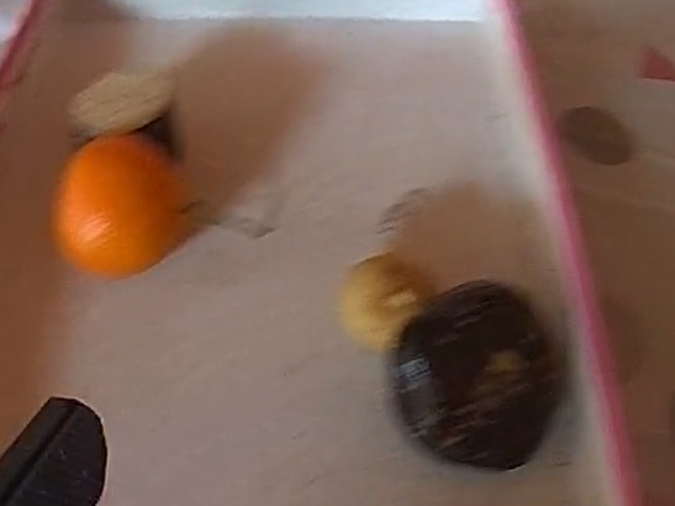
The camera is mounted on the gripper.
How wide should I open the fingers to get around the big dark fruit at (476, 377)? Tell me briefly. -> Around 4.3cm across.
Depth to the big dark fruit at (476, 377), please. Tell me briefly. -> 18.2cm.
